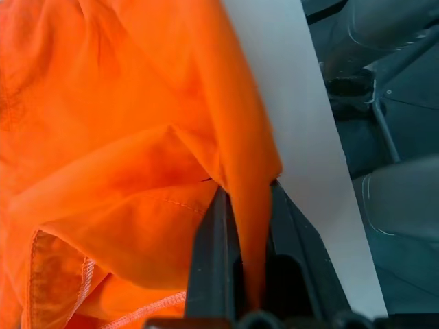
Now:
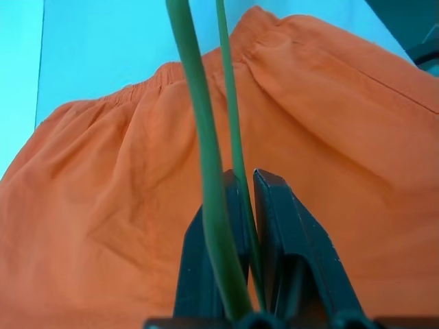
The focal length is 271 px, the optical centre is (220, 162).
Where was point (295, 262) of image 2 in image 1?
on the gripper
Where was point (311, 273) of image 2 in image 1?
on the gripper
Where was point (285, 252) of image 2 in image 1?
on the gripper
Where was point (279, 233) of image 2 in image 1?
on the gripper
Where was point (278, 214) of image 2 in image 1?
on the gripper
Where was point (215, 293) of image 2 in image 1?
on the gripper
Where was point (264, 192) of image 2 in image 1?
on the gripper
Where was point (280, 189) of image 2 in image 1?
on the gripper
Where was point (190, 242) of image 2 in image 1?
on the gripper
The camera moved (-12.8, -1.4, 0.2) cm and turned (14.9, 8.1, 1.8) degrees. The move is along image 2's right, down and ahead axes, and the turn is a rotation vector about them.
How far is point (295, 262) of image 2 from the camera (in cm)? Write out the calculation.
Same point in image 1: it moves with the camera, so can't triangulate
Estimated depth ≈ 6.1 cm
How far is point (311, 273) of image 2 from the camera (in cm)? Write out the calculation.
Same point in image 1: it moves with the camera, so can't triangulate
Estimated depth ≈ 5.8 cm
